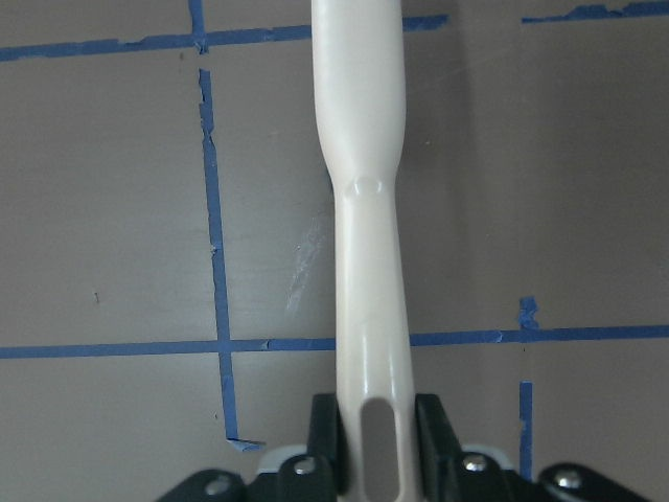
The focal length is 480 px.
1. Depth reading at point column 421, row 194 (cm)? Number only.
37.0
2. Next: point column 409, row 465 or point column 438, row 83, which is closer to the camera?
point column 409, row 465
3. Range to point column 277, row 200 (cm)? Number only.
37.7
